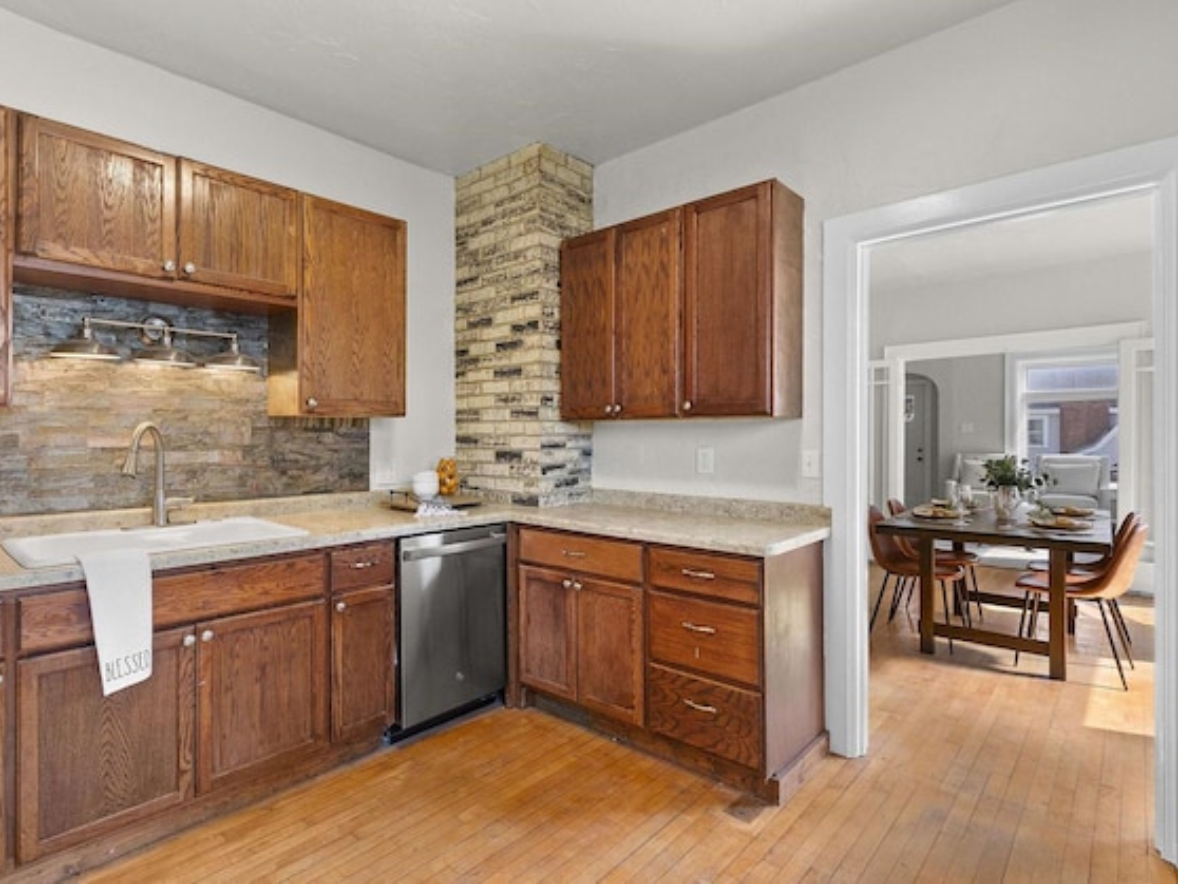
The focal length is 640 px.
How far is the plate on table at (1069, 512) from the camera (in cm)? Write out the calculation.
Edges: (1048, 509), (1094, 515)
Real span ~ 28.9 cm
Span in pixels = sqrt((1094 - 1048)**2 + (515 - 509)**2) = 46 px
Distance = focal length * real span / span in pixels = 640 * 28.9 / 46 = 402.1 cm
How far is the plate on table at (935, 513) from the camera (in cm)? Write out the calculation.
Edges: (911, 509), (960, 516)
Real span ~ 32.3 cm
Span in pixels = sqrt((960 - 911)**2 + (516 - 509)**2) = 49 px
Distance = focal length * real span / span in pixels = 640 * 32.3 / 49 = 421.9 cm
